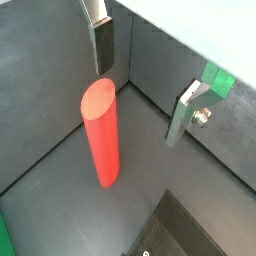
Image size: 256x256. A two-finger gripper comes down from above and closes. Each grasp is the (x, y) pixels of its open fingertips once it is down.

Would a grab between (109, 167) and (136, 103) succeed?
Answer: No

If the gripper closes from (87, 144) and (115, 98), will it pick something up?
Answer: Yes

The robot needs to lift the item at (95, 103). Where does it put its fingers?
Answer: [[69, 122], [133, 117]]

